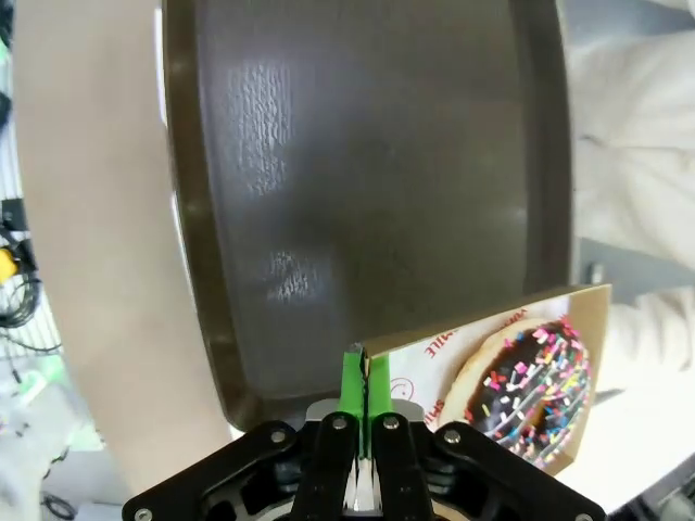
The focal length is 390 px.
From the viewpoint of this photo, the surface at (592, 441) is 79.4 cm away.
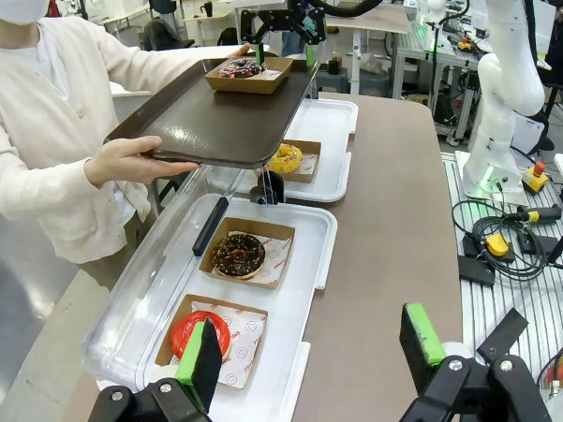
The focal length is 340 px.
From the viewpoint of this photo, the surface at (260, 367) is 46.3 cm away.
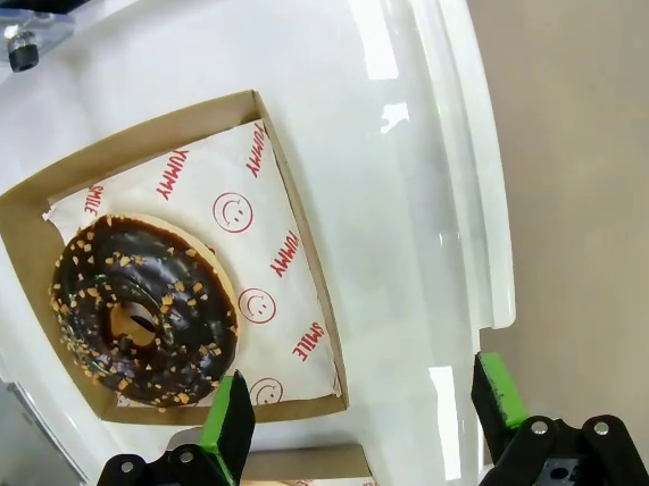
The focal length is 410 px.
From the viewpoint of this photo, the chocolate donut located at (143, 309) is 16.9 cm away.
